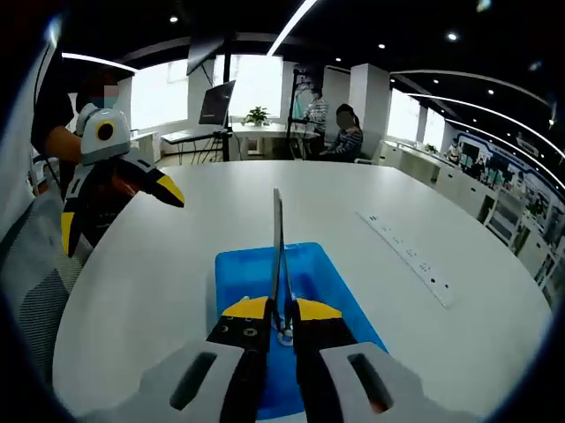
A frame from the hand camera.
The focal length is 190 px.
- estimated depth of the surface at (400, 93): 363 centimetres.
- which farther the surface at (357, 130) or the surface at (290, 76): The surface at (290, 76).
- the surface at (398, 345) vs the surface at (143, 98) nearer: The surface at (398, 345).
- nearer the camera, the surface at (375, 243) or the surface at (163, 131): The surface at (375, 243).
